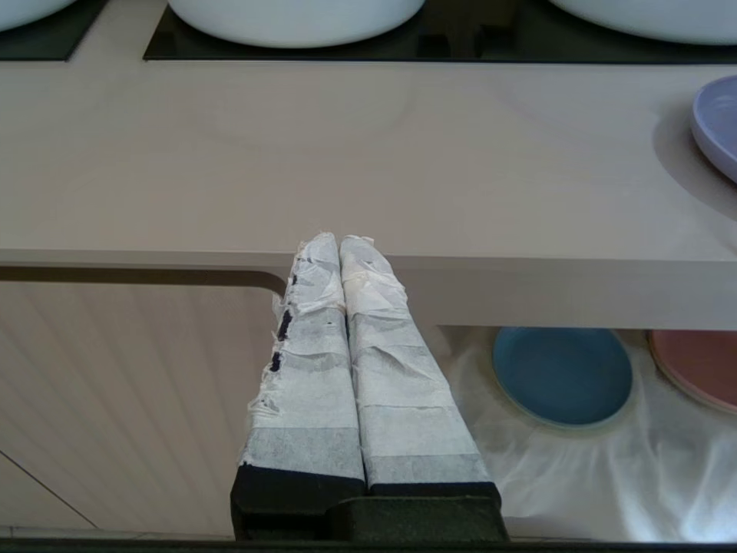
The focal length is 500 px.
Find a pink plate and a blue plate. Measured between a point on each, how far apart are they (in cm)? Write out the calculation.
Pink plate: pixel (718, 369), depth ≈ 70.9 cm
Blue plate: pixel (561, 376), depth ≈ 71.8 cm
Difference across the image ≈ 22.1 cm
Depth difference = 71.8 − 70.9 = 0.9 cm
Distance = √(difference across the image² + depth difference²) = √(22.1² + 0.9²) = 22.1 cm
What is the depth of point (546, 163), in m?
0.395
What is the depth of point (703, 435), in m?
0.667
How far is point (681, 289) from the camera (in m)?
0.347
